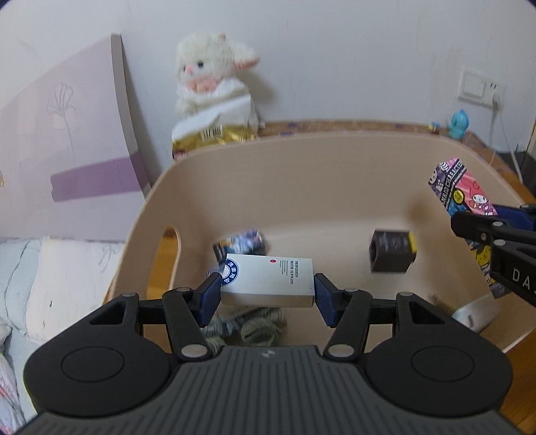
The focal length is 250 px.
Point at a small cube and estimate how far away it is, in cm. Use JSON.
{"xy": [392, 251], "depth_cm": 21.5}
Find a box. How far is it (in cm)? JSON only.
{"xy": [268, 279], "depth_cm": 15.0}
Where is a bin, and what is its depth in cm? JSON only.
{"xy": [335, 174], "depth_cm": 23.4}
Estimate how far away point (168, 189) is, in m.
0.19
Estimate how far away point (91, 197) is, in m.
0.56
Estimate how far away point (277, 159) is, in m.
0.22
